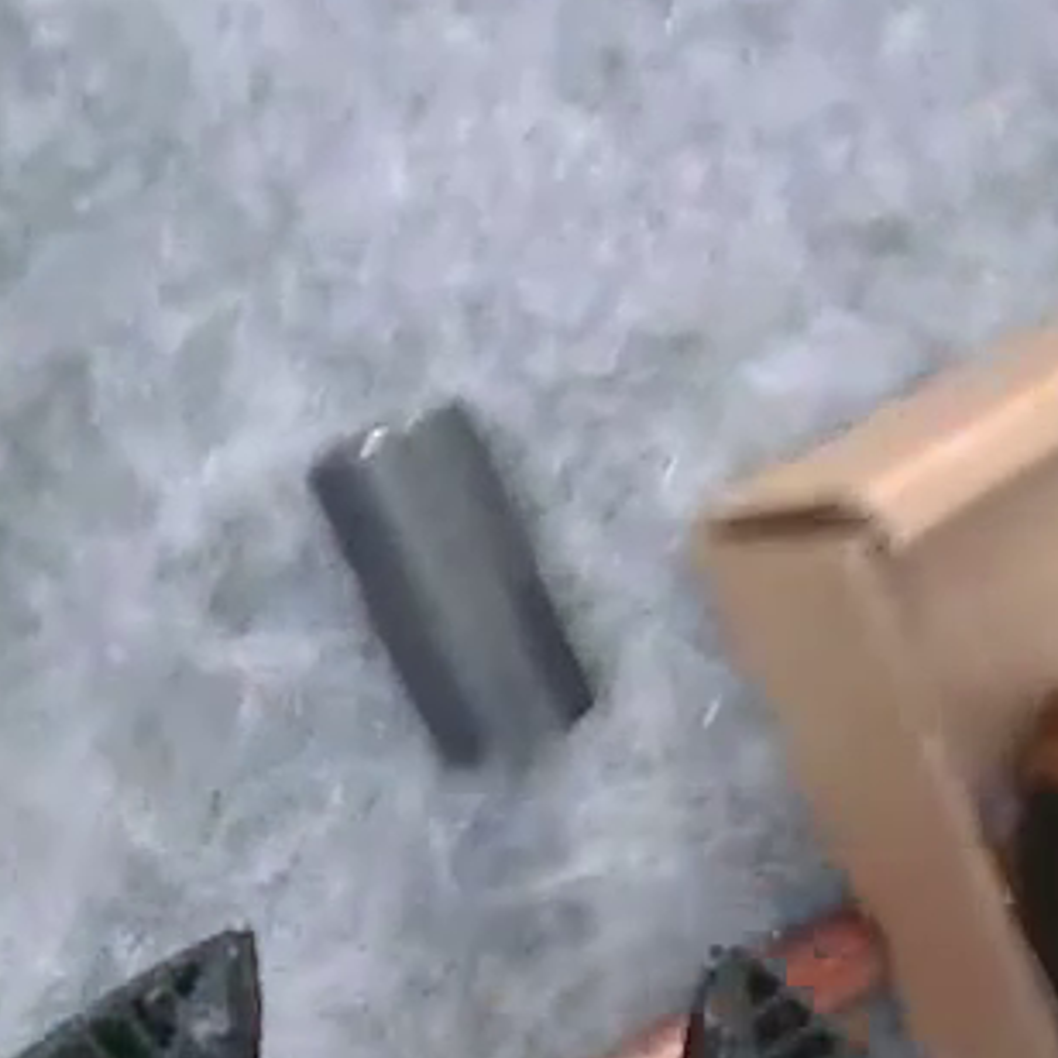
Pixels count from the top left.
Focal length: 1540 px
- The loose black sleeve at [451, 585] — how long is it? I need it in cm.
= 3.7
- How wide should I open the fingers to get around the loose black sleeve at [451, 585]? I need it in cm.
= 1.8
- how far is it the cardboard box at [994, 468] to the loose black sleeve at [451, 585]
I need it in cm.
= 5.1
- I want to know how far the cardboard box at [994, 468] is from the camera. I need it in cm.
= 13.5
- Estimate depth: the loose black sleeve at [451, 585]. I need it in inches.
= 6.1
